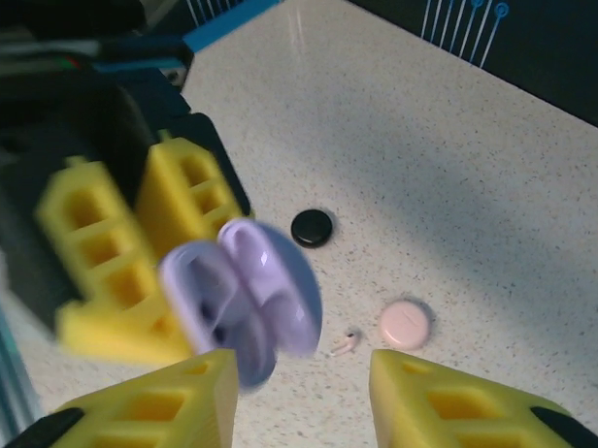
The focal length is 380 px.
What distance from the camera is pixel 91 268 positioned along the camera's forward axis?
0.313 ft

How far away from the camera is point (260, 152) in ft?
1.727

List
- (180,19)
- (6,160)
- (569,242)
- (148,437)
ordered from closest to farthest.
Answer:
(148,437) → (6,160) → (569,242) → (180,19)

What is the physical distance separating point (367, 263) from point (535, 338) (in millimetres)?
178

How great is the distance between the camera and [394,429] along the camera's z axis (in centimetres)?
7.1

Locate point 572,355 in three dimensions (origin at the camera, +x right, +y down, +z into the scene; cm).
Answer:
(25.8, 12.4, 35.5)

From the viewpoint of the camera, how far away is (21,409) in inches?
15.21

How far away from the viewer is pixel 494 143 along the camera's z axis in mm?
489

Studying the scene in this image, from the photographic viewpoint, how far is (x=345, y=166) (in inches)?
19.58

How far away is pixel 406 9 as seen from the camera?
0.602 m

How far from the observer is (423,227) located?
0.440 meters

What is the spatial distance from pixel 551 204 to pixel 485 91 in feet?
0.637

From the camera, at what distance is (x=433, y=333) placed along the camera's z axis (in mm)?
380

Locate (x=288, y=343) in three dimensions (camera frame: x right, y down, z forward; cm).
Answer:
(-0.3, 3.8, 11.9)

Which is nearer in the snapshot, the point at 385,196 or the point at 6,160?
the point at 6,160

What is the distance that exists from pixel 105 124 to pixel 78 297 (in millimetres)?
60

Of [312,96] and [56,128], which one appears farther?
[312,96]

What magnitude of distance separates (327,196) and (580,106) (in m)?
0.345

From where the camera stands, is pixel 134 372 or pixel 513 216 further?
pixel 513 216

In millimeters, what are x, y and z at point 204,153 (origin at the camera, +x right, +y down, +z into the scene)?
(-32, -24, 129)

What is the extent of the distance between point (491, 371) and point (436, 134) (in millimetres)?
301

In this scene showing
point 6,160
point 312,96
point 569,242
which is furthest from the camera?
point 312,96

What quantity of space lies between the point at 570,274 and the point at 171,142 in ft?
1.411
